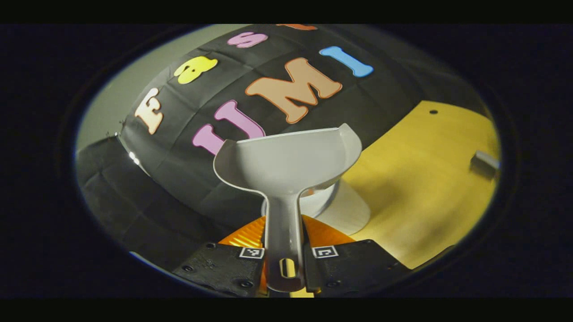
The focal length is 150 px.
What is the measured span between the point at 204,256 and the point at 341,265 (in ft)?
0.244

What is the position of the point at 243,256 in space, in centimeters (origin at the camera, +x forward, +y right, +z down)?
(6.1, -2.4, 5.9)

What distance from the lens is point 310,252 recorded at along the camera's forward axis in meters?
0.066

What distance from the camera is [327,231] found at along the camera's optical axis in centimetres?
9.4

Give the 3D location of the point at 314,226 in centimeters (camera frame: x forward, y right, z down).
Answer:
(10.3, 2.3, 5.7)

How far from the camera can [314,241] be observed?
3.25 inches

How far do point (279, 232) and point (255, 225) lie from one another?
0.021 metres

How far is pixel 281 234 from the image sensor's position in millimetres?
102

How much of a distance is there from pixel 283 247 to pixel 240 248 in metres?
0.037

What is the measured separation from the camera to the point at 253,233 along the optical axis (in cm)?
9.4

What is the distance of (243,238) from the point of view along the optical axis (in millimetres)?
87

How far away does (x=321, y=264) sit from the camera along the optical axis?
0.054 meters

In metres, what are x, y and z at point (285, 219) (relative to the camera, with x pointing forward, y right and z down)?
(0.113, 0.000, 0.054)

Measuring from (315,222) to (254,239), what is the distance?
0.052 metres

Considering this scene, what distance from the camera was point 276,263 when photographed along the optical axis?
7.6 centimetres

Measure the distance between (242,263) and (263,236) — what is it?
0.037m

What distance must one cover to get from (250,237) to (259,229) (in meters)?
0.013

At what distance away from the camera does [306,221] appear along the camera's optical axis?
0.363 feet
